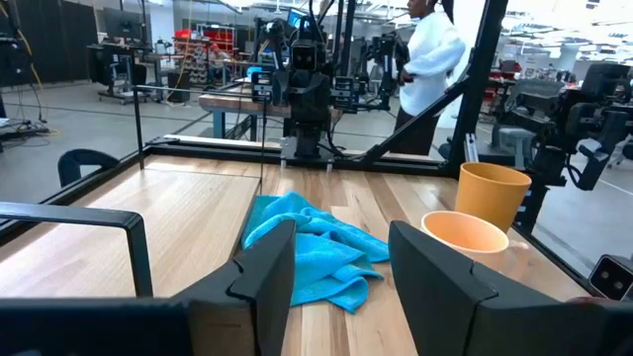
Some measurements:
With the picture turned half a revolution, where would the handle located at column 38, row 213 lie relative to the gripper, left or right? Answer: right
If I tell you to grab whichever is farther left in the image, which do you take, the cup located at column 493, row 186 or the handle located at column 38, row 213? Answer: the handle
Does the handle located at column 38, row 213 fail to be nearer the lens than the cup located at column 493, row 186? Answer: no
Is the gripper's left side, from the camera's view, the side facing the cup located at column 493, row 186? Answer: no
